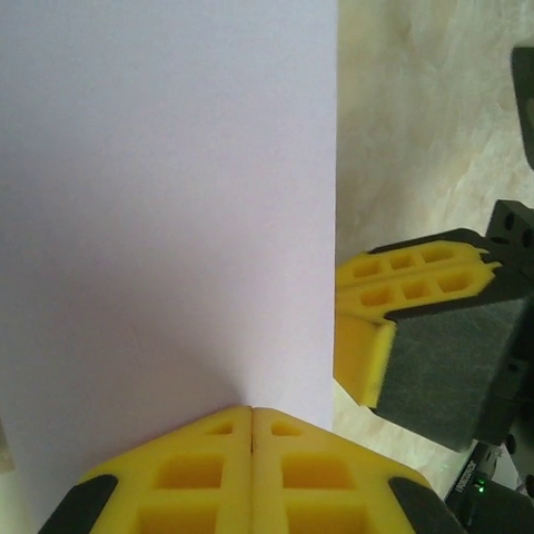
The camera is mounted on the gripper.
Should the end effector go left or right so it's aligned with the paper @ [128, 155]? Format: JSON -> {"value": "left"}
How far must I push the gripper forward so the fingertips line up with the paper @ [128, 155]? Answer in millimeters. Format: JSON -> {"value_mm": 11}
